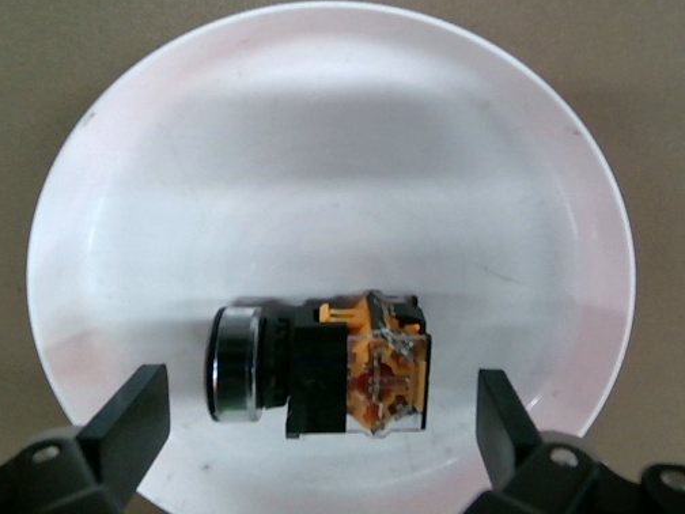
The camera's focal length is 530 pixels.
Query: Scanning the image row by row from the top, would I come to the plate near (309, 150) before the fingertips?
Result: Yes.
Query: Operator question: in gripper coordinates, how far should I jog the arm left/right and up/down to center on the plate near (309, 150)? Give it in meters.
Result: 0.006 meters left / 0.071 meters up.
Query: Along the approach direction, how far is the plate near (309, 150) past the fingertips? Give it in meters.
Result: 0.011 meters.
